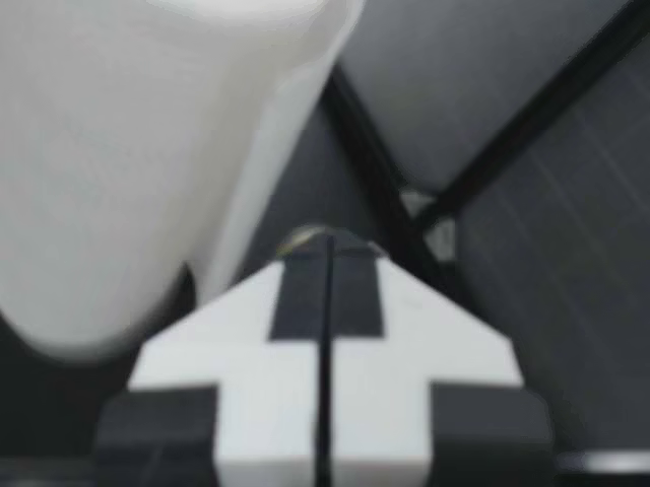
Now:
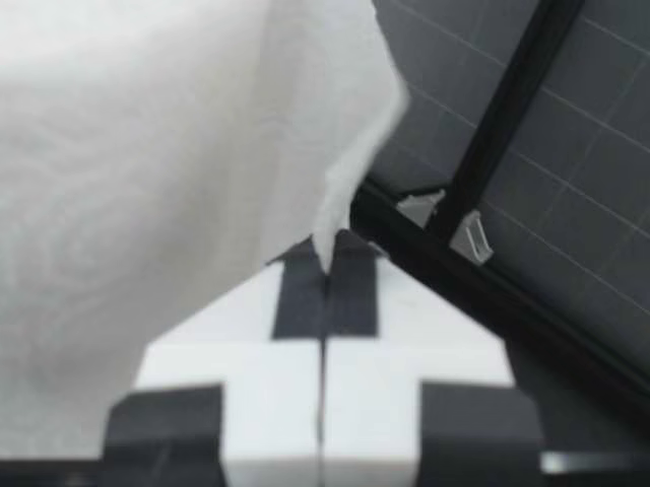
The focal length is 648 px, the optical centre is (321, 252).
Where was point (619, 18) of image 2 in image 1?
[601, 107]
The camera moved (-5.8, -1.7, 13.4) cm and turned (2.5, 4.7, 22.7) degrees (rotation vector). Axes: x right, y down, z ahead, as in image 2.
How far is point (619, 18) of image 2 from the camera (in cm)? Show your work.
Match in image 1: (601, 107)
Lens distortion: small
With the camera's turn undone = (601, 107) rotated by (-2.5, -4.7, -22.7) degrees = (470, 57)
Parallax in x = 470 − 619 = -149 px
Pixels from centre = 470 − 321 = 149 px
Depth = (focal length × move right − pixels from centre × move ahead) / parallax = (648 × (-5.8) − 149 × 13.4) / (-149) = (-3758.4 − 1996.6) / (-149) = -5755 / (-149) = 38.6 cm
